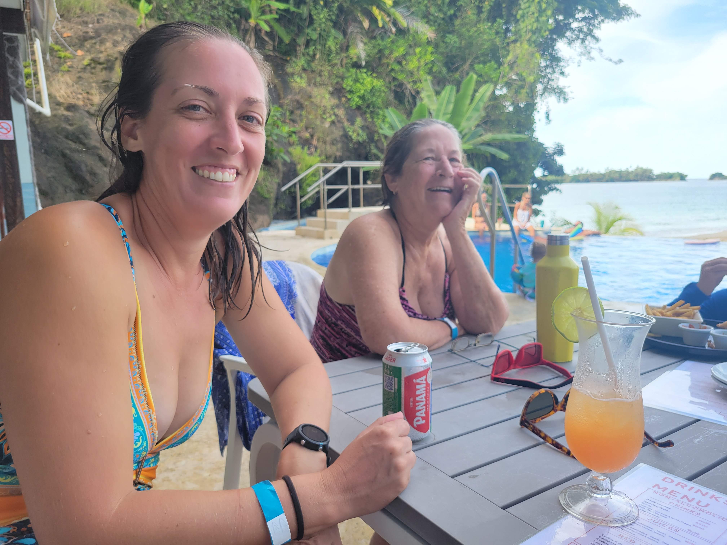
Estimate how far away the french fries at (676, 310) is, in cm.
123.0
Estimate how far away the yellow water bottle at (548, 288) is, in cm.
109.7
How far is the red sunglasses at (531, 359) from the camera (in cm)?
103.0
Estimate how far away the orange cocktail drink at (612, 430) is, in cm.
58.3
